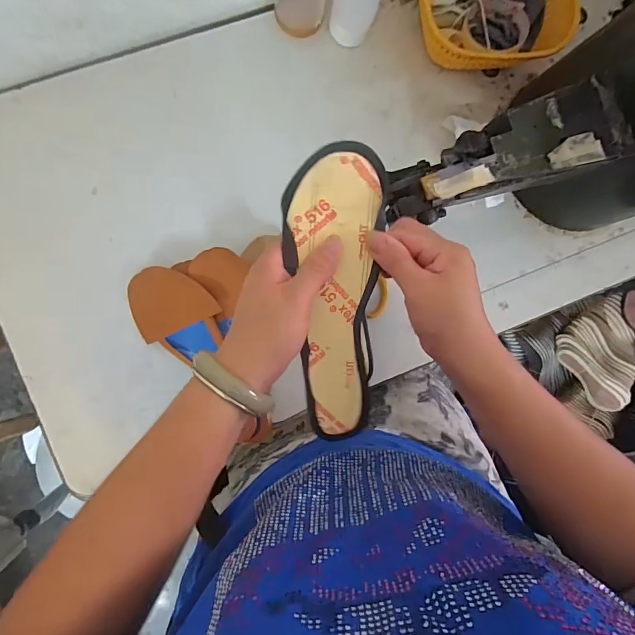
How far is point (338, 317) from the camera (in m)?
0.331
